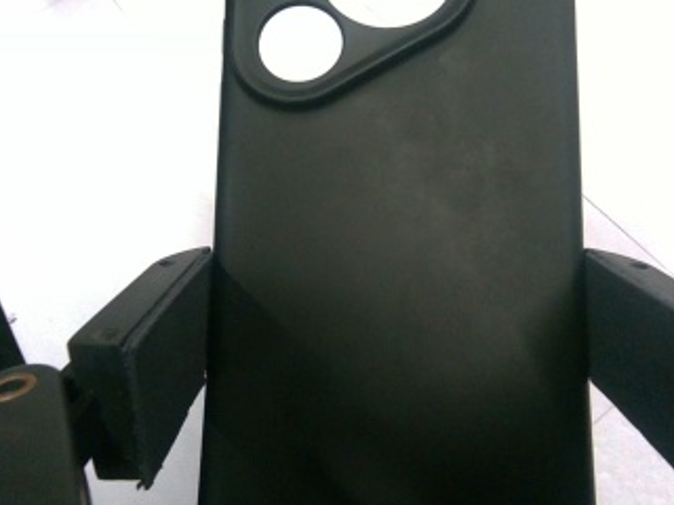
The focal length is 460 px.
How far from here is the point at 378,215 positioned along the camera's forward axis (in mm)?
80

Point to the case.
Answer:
(401, 230)

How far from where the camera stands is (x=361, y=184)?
0.081m

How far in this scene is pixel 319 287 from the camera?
3.14 inches

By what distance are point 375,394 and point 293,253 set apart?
2.8 cm

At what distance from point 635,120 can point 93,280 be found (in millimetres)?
223

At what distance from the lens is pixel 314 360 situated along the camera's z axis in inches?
3.12

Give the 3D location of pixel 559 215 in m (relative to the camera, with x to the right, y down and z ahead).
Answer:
(0.040, -0.007, 0.082)

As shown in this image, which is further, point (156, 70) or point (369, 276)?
point (156, 70)

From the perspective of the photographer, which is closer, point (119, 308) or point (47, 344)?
point (119, 308)

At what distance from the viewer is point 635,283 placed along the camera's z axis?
0.234 ft

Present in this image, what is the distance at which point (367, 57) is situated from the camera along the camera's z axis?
0.273 ft

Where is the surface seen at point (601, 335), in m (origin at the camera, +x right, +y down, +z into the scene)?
(0.046, 0.015, 0.078)

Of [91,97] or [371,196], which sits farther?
[91,97]

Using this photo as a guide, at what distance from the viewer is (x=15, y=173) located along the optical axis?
20.5 centimetres

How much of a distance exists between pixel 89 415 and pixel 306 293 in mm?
36

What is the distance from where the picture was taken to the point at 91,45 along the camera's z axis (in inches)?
8.98

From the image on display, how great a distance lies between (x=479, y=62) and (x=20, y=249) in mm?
192
